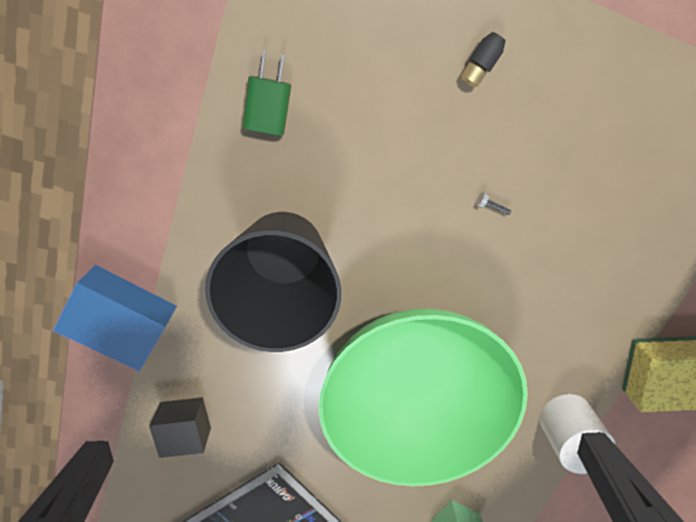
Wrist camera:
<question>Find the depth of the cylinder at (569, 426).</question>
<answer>About 46.0 centimeters.</answer>
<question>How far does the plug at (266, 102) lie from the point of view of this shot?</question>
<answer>About 36.6 centimeters.</answer>
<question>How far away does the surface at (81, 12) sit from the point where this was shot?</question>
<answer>That's 103.5 centimeters.</answer>
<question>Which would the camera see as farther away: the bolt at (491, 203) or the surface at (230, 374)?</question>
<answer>The surface at (230, 374) is the more distant one.</answer>
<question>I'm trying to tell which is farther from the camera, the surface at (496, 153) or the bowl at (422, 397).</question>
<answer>It would be the bowl at (422, 397).</answer>
